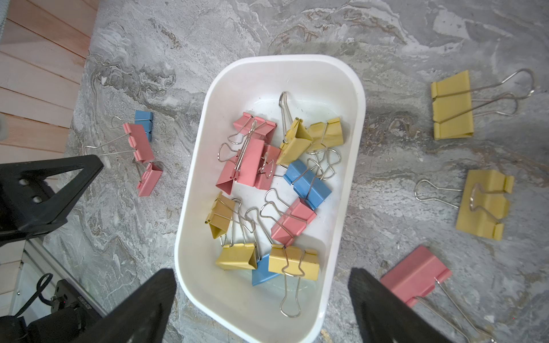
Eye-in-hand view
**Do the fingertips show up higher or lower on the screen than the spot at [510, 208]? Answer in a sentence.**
The fingertips are lower in the picture.

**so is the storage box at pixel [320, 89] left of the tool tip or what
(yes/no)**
no

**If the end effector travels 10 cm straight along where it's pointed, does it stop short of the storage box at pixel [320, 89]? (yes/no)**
yes

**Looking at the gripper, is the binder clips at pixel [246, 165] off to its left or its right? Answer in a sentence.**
The binder clips at pixel [246, 165] lies to the gripper's left.

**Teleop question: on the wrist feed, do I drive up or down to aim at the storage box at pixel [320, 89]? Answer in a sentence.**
As shown by the wrist cam, the gripper reaches the storage box at pixel [320, 89] in aim by moving up.

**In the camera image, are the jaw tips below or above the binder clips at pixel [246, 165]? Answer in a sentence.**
The jaw tips appear below the binder clips at pixel [246, 165] in the camera image.

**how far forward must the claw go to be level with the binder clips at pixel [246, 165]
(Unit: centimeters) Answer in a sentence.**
Counting only the direction the gripper points, the binder clips at pixel [246, 165] is ahead of the jaw tips by 13.5 cm.

